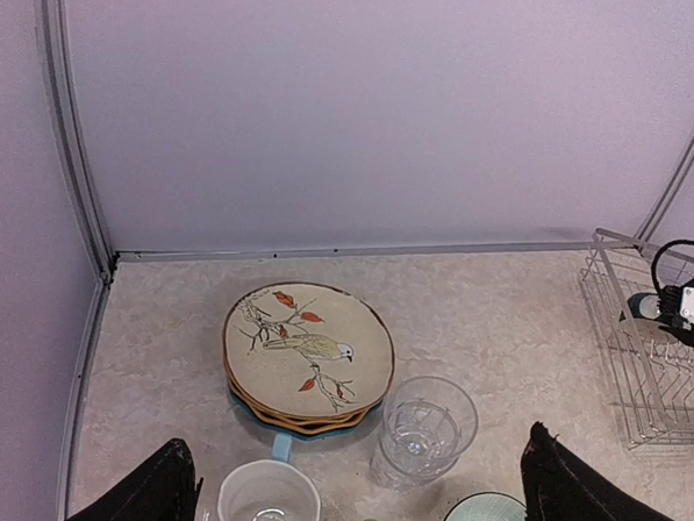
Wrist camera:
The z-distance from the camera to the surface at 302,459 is 42 cm.
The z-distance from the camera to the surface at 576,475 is 7 cm.
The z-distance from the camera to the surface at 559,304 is 66 cm.
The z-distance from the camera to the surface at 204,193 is 57 cm.
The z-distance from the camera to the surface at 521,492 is 40 cm.
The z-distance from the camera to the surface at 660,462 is 43 cm.
